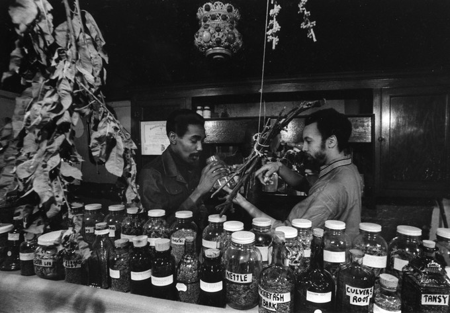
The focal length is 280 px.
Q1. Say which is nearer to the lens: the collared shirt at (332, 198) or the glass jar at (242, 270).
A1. the glass jar

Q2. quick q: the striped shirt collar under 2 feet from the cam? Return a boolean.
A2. false

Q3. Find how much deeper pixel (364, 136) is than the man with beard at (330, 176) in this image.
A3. roughly 1.3 feet

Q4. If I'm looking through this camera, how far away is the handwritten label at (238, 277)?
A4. roughly 2.6 feet

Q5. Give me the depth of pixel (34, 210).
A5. roughly 2.3 feet

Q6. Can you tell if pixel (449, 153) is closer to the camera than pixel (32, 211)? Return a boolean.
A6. false

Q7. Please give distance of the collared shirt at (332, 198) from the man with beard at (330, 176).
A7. roughly 0.4 feet

